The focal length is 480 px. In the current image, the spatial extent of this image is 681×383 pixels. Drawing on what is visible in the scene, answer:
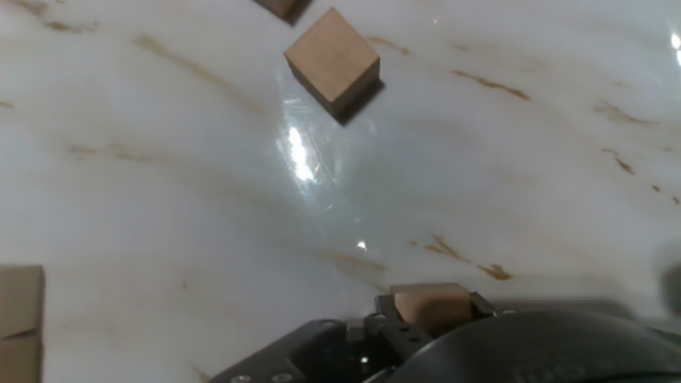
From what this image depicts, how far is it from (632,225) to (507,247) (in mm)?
58

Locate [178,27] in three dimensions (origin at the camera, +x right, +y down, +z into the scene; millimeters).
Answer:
(-83, -82, 237)

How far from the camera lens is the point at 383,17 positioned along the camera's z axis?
0.765 feet

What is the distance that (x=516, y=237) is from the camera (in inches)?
8.80

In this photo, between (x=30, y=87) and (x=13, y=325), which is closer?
(x=13, y=325)

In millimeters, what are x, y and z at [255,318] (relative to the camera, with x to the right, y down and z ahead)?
(-43, 59, 226)

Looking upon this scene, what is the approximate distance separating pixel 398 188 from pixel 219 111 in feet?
0.31

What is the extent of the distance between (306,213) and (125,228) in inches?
3.46

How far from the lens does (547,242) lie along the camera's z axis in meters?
0.22

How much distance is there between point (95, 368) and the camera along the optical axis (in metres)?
0.23

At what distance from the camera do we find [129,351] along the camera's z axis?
0.748 feet

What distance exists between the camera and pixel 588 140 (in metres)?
0.23

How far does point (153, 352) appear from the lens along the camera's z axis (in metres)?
0.23

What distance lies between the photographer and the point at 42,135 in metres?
0.24

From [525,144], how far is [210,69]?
0.509 feet

